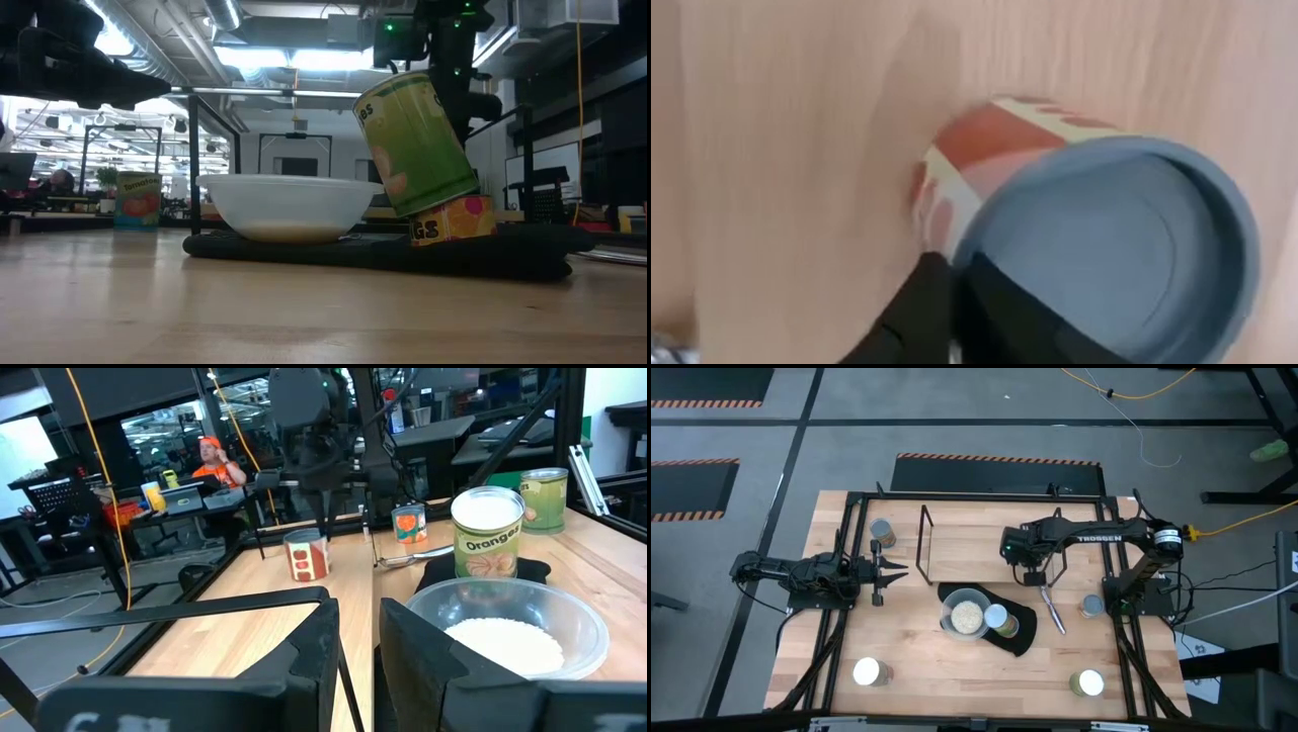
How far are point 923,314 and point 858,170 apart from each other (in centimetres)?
7.4

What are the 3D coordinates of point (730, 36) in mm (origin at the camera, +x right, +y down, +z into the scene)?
(-59, -35, 122)

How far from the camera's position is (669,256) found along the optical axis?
0.173 metres

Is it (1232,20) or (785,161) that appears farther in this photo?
(1232,20)

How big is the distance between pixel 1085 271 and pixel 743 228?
0.088 m

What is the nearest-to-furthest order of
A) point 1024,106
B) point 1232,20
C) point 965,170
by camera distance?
point 965,170 → point 1024,106 → point 1232,20

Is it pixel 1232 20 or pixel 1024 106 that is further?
pixel 1232 20

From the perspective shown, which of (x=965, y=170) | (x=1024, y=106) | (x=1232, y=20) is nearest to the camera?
(x=965, y=170)

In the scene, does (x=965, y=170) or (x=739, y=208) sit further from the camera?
(x=739, y=208)

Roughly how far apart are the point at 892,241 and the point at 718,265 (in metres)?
0.048

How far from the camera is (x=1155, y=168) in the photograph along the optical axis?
4.39 inches

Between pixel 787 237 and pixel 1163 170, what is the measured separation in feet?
0.313

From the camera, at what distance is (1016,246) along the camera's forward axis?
0.109 meters

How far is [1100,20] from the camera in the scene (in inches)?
5.95

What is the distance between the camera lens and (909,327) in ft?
0.231

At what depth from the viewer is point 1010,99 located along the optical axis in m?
0.144

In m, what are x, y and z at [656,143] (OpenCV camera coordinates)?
(-0.105, -0.013, 0.162)

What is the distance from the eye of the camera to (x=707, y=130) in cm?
12.6

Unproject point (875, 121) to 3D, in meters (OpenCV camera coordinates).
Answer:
(-0.026, -0.016, 0.139)

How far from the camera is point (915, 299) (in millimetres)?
79

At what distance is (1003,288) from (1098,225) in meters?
0.035

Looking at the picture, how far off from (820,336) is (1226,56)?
146 mm

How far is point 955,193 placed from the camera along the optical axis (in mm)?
107
